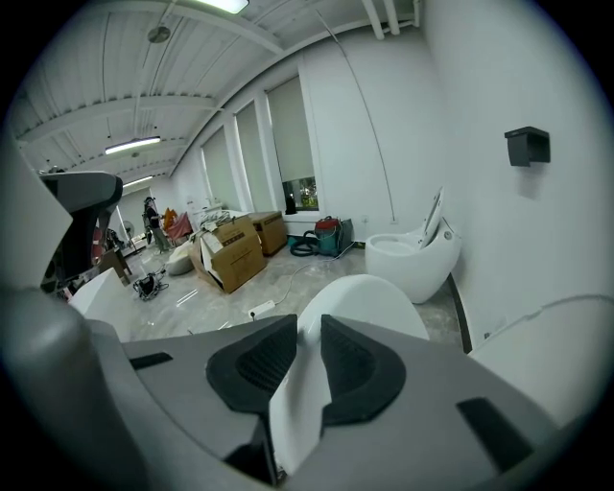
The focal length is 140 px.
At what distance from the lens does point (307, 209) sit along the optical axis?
2.40 meters

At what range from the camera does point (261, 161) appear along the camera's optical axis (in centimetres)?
219.9

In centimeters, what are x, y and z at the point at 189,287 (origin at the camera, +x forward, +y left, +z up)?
(148.8, 153.2, -58.2)

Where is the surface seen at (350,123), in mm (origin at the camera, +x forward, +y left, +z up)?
(1290, -455, 1307)

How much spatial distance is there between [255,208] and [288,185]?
845mm

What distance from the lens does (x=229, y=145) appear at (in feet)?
7.63

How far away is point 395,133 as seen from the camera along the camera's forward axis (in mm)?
1109

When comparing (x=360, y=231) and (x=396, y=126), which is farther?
(x=360, y=231)

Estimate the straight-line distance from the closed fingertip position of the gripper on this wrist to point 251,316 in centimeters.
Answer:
114.2

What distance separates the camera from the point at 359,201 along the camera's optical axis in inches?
64.05

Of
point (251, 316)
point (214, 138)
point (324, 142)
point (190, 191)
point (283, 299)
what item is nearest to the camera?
point (251, 316)

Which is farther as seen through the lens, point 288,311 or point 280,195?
point 280,195

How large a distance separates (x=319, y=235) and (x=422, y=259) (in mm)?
1147

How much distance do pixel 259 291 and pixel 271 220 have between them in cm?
97.1

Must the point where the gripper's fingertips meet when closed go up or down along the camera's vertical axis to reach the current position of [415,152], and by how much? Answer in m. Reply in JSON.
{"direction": "up", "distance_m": 0.923}

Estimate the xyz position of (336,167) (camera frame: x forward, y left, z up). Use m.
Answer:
(1.599, -0.323, 0.893)

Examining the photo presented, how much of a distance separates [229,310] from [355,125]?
2.24 m

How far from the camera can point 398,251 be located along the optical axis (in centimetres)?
101.5

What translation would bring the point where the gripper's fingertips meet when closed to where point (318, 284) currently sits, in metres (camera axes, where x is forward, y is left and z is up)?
(1.215, -0.098, -0.347)

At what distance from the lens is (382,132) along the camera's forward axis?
3.852ft

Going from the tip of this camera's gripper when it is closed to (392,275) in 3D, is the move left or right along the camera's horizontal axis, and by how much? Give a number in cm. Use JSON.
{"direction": "right", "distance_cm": 58.0}

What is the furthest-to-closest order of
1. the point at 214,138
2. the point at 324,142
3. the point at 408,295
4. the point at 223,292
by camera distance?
the point at 214,138
the point at 324,142
the point at 223,292
the point at 408,295

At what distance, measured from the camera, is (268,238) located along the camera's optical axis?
1876 millimetres

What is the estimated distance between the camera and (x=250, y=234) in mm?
1467

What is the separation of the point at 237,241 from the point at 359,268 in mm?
1263

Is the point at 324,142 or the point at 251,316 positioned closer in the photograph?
the point at 251,316

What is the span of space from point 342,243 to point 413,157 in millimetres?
1199
